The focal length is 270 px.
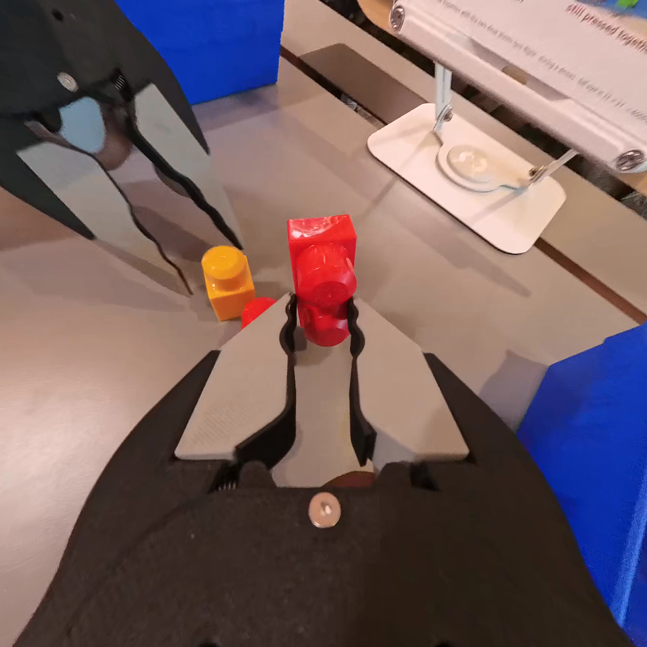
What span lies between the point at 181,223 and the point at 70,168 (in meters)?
0.119

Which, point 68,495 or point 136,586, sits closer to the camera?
point 136,586

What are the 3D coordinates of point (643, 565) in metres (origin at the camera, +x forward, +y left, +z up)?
(0.189, -0.223, -0.169)

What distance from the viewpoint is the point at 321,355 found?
0.218m

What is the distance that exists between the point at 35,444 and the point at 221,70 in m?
0.384

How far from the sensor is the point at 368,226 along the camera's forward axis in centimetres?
28.0

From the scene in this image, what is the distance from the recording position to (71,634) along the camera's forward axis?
1.46 inches

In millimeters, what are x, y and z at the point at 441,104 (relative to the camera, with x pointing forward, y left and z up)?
(321, -139, 259)

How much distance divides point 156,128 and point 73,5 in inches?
1.82

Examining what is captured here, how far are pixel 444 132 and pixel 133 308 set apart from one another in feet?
1.353

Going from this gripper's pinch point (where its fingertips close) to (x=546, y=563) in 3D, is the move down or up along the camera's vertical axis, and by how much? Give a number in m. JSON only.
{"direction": "down", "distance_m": 0.056}

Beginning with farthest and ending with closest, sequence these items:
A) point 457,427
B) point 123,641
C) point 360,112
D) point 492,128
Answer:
point 492,128, point 360,112, point 457,427, point 123,641

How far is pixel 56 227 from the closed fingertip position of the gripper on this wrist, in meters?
0.244

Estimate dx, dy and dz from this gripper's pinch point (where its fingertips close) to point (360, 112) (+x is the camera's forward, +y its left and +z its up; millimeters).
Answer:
(209, -50, 267)

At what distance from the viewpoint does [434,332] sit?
0.793 ft

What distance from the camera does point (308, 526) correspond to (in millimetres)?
48

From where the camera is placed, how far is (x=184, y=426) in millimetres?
69

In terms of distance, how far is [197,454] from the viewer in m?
0.063

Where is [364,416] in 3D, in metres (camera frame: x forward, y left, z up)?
(0.072, -0.011, -0.024)

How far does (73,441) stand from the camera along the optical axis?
0.171 m

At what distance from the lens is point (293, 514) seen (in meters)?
0.049

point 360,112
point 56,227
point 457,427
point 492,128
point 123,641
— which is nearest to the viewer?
point 123,641

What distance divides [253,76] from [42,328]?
35.0cm

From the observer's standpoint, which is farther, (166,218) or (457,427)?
(166,218)

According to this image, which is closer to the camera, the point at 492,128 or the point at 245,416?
the point at 245,416

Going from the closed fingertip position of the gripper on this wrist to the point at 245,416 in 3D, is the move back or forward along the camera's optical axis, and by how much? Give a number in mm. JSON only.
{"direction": "back", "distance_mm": 81}

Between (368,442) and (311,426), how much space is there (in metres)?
0.133
